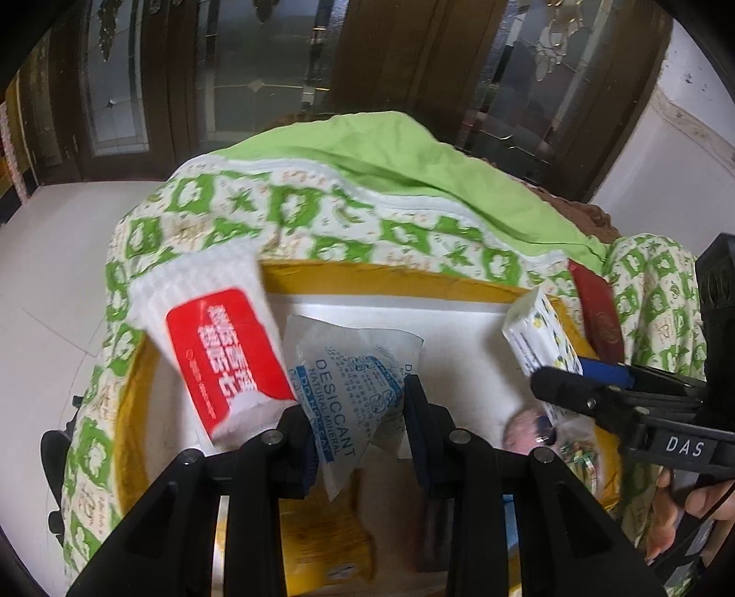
Is point (196,159) further away from the camera than point (509,185)? -> no
Distance, point (185,198) to point (202,346) (centimeters)? -> 16.5 cm
How far off is point (367,213) from point (432,119) (centimeters)? -> 74.1 cm
am i right that point (202,346) is further from camera than point (432,119) -> no
